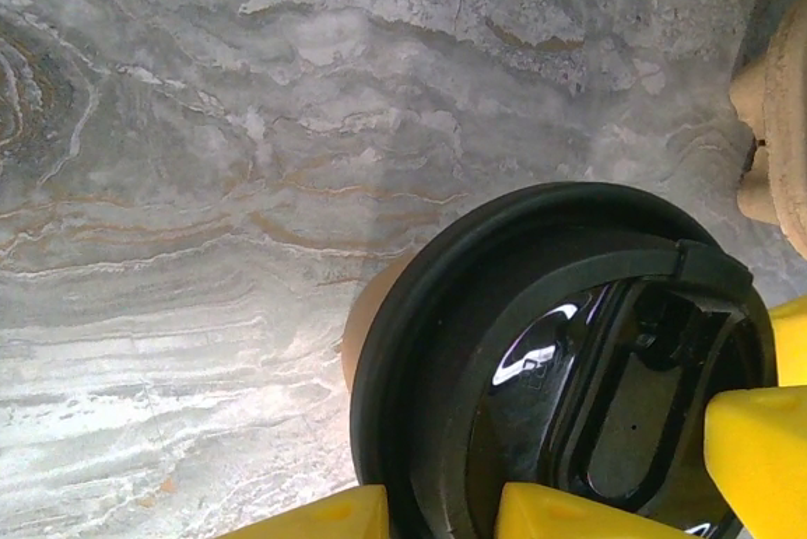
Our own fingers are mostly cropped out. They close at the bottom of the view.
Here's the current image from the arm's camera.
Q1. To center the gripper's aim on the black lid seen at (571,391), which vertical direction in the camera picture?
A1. Up

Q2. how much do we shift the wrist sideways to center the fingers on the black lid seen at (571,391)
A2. 1 inch right

